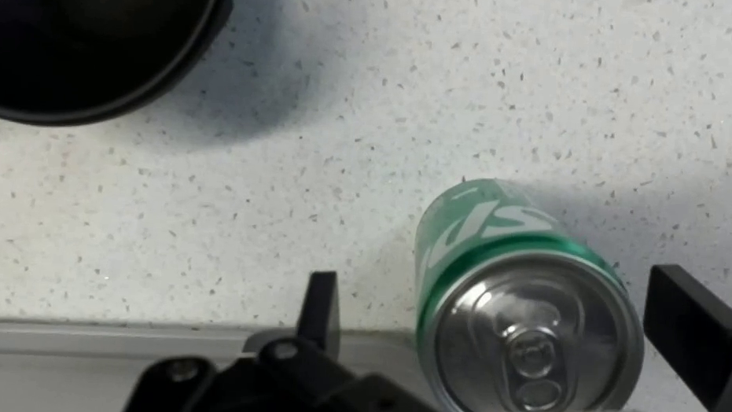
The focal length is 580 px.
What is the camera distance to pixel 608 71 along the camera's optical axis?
22.2cm

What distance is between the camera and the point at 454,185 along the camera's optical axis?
23.4 cm

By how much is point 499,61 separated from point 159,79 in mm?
125

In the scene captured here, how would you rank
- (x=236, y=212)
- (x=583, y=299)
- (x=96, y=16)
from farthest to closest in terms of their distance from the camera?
(x=236, y=212), (x=96, y=16), (x=583, y=299)

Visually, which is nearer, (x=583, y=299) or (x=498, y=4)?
(x=583, y=299)

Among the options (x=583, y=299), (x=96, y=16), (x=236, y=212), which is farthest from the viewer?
(x=236, y=212)

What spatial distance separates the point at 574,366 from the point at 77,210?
0.686 ft

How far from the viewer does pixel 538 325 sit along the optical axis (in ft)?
0.45

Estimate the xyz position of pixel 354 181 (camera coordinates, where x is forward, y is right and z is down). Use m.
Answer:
(0.238, -0.004, -0.010)

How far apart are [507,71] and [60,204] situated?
0.19 meters

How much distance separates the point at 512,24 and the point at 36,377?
0.25 meters

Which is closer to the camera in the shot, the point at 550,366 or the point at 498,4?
the point at 550,366

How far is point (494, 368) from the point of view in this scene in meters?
0.14

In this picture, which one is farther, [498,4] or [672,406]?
[672,406]

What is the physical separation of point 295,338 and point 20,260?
19.2 cm

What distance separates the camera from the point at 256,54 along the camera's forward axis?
23.1cm

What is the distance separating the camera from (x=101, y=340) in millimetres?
247

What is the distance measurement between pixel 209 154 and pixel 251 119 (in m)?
0.02

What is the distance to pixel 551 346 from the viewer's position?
137 mm

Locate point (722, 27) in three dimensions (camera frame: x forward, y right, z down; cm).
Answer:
(21.6, 13.4, -6.7)

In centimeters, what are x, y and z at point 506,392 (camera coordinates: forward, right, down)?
(14.1, 3.5, 4.7)

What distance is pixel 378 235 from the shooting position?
241 mm

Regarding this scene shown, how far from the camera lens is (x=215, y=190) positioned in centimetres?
24.3
